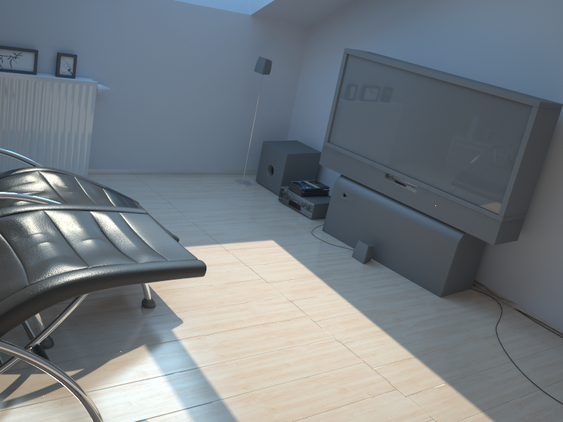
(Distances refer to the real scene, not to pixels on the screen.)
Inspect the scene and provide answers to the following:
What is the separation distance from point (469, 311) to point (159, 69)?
3.19m

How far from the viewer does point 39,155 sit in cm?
493

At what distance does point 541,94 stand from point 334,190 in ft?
5.57

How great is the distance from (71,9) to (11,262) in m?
3.10

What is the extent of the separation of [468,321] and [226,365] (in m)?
1.77

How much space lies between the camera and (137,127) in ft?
17.8

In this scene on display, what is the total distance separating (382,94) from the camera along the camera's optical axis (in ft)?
15.2

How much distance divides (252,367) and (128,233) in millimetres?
958

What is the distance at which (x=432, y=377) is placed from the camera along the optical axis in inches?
130

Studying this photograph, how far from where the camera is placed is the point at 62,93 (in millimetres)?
4855

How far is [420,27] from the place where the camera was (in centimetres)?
495

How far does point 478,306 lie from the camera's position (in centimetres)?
429

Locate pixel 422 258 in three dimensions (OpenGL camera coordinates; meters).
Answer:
(1.00, -0.34, -4.40)

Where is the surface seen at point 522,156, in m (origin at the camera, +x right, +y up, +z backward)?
(1.49, 0.34, -3.82)

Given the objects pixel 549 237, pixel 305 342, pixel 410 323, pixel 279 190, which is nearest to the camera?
pixel 305 342

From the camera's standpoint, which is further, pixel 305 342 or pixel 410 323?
pixel 410 323

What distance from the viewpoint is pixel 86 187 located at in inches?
141

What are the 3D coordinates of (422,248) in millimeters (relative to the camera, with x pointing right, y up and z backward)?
(994, -263, -4397)

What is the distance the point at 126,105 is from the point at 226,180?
3.78 feet

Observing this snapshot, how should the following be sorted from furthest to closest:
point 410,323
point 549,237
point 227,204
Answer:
1. point 227,204
2. point 549,237
3. point 410,323

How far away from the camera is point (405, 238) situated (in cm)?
450

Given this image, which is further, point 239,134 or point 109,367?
point 239,134

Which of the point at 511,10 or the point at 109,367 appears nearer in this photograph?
the point at 109,367
